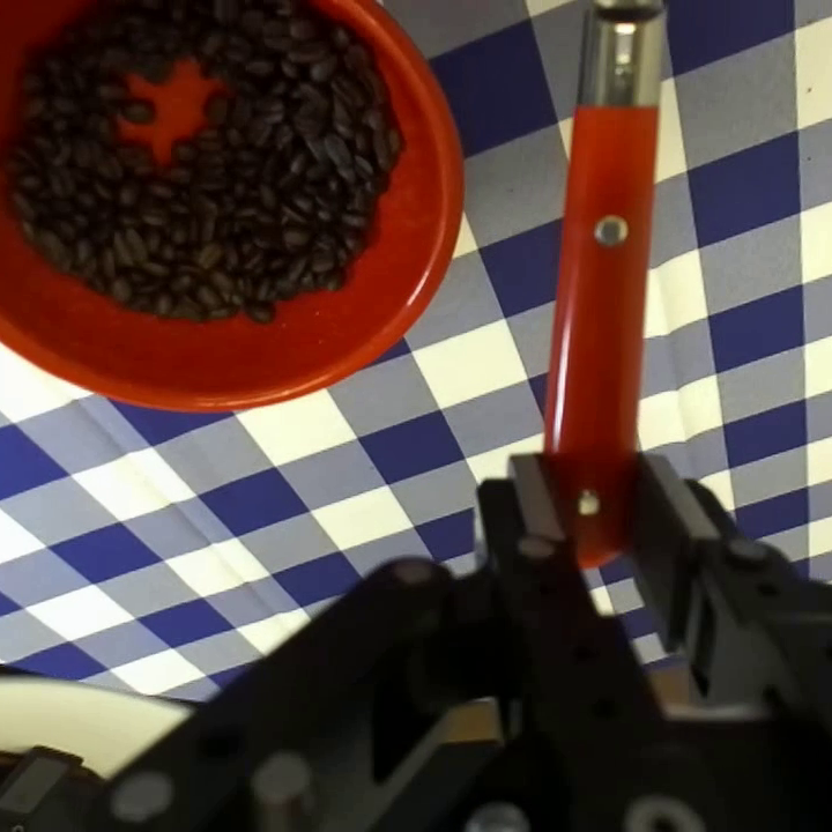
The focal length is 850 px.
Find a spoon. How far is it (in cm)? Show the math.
Position in the image: (599, 301)
Endpoints: (558, 280), (646, 285)
Span in the image = sqrt((646 - 558)**2 + (285 - 280)**2) = 88 px
Physical span ~ 1.6 cm
Distance = focal length * physical span / span in the image = 850 * 1.6 / 88 = 15.5 cm
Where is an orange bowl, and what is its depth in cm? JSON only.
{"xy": [154, 361], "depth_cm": 30.9}
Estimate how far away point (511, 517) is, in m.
0.143
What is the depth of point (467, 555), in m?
0.508
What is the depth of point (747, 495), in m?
0.508
